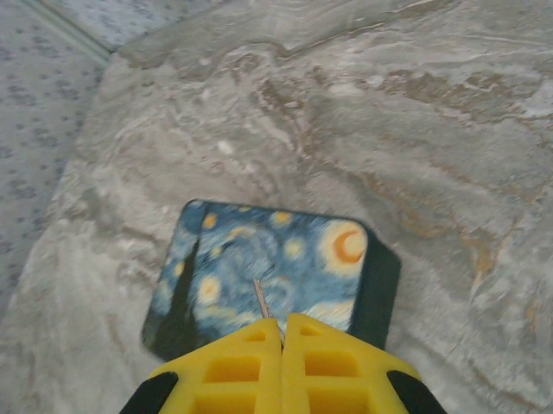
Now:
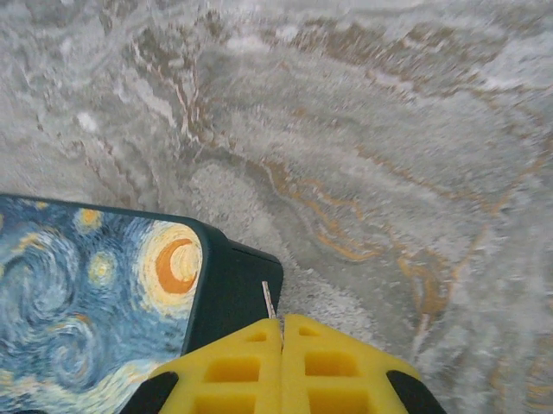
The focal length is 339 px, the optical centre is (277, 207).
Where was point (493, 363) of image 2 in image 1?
[529, 301]
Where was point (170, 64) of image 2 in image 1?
[287, 105]
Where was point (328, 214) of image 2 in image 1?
[408, 206]
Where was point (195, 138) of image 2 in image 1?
[308, 157]
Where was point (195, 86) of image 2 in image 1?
[307, 120]
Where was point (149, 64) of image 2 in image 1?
[270, 105]
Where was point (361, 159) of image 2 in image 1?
[432, 168]
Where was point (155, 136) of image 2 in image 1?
[278, 156]
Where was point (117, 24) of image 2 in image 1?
[245, 77]
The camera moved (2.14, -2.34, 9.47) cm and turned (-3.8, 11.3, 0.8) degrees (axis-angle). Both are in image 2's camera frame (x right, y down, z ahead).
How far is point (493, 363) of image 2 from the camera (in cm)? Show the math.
Match in image 1: (529, 301)
Lens distortion: small
Without the rotation = (529, 301) rotated by (3.8, -11.3, -0.8) degrees = (436, 265)
Shift in y = 265 − 363 = -98 px
Pixels from centre = 265 − 207 = 58 px
Depth = (focal length × move down − pixels from centre × move ahead) ÷ shift = (339 × (-2.34) − 58 × 9.47) ÷ (-98) = (-793.26 − 549.26) ÷ (-98) = -1342.52 ÷ (-98) = 13.7 cm
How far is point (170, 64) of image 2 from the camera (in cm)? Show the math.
Match in image 1: (287, 105)
Lens distortion: small
Without the rotation = (287, 105) rotated by (3.8, -11.3, -0.8) degrees = (217, 79)
Shift in x = 217 − 170 = 47 px
Pixels from centre = 217 − 277 = -60 px
Depth = (focal length × move right − pixels from centre × move ahead) ÷ shift = (339 × 2.14 − (-60) × 9.47) ÷ 47 = (725.46 − (-568.2)) ÷ 47 = 1293.66 ÷ 47 = 27.5 cm
